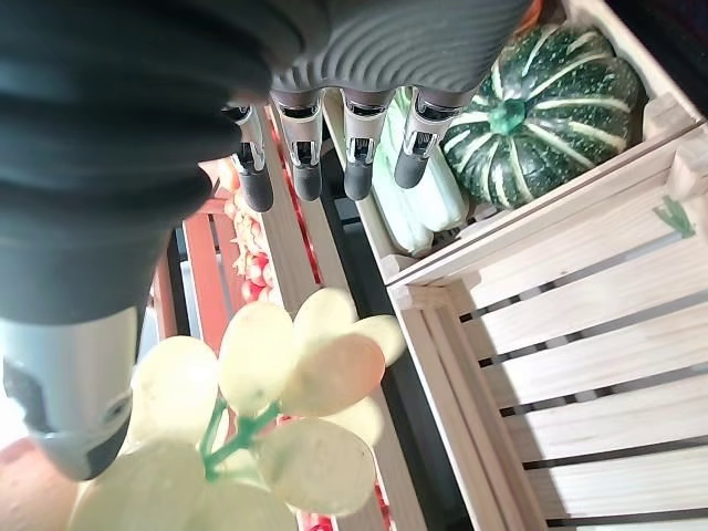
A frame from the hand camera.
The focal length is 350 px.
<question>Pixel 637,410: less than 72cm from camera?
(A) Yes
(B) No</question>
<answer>A</answer>
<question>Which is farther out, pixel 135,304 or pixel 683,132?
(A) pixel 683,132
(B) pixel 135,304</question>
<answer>A</answer>
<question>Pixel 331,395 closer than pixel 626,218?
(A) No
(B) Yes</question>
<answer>B</answer>
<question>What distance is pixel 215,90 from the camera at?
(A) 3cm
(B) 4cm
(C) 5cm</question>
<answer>C</answer>
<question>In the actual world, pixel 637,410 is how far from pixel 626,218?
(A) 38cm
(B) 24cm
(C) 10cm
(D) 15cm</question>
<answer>B</answer>
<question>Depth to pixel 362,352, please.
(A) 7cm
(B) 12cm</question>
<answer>B</answer>
